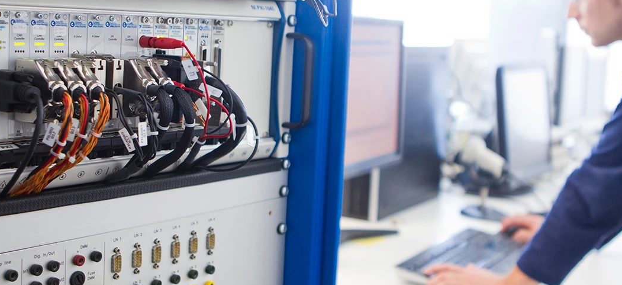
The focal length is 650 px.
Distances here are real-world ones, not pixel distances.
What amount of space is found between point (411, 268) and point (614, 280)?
48cm

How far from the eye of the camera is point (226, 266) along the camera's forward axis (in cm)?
87

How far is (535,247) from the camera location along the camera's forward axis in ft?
4.25

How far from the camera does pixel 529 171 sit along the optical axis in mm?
2083

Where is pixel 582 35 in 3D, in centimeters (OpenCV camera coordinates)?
(154, -60, 361)

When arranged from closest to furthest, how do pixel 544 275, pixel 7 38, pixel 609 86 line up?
pixel 7 38, pixel 544 275, pixel 609 86

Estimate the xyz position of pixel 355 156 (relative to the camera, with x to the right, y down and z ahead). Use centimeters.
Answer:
(11, 3, 160)

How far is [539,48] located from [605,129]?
194 centimetres

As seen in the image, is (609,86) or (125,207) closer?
(125,207)

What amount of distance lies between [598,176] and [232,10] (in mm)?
867

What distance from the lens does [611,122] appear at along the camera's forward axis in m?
1.32

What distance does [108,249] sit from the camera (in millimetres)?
749

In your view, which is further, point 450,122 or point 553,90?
point 553,90

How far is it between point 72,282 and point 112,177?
0.39 ft

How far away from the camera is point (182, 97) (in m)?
0.72

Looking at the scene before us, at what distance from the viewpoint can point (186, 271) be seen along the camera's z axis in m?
0.83

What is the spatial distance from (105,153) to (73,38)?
129 mm

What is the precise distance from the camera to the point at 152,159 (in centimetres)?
76

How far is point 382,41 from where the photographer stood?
1651 mm

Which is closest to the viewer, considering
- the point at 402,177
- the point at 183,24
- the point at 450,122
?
the point at 183,24

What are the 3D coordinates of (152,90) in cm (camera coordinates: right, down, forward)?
(-17, -6, 70)

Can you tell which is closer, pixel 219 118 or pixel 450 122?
pixel 219 118

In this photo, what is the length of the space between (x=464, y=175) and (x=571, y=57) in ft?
4.13
